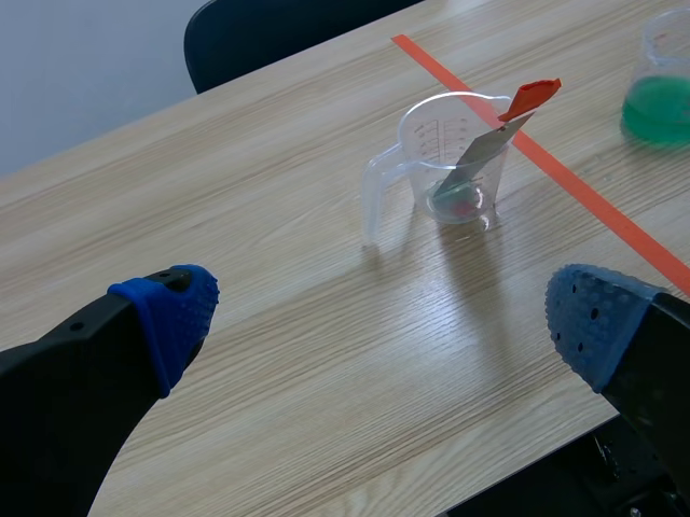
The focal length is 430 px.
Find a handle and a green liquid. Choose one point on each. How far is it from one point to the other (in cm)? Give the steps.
Handle: pixel (386, 167), depth: about 34.4 cm
Green liquid: pixel (658, 101), depth: about 37.6 cm
Difference across the image: about 25.6 cm
Depth difference = 37.6 - 34.4 = 3.2 cm
Straight-line distance = sqrt(difference across the image^2 + depth difference^2) = sqrt(25.6^2 + 3.2^2) = 25.8 cm
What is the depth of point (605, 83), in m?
0.462
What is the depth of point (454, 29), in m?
0.578
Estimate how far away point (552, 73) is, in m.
0.489
